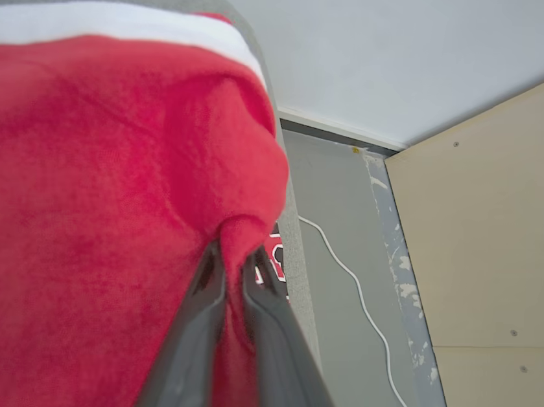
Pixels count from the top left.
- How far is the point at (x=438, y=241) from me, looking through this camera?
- Looks like 0.895 meters.
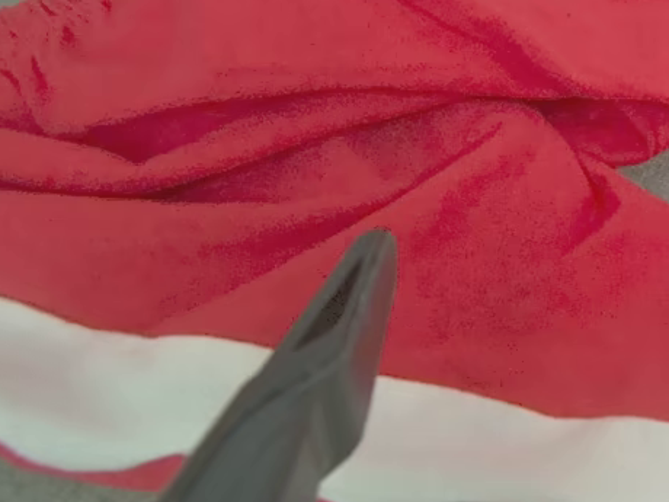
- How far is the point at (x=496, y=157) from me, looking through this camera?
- Looks like 0.168 meters.
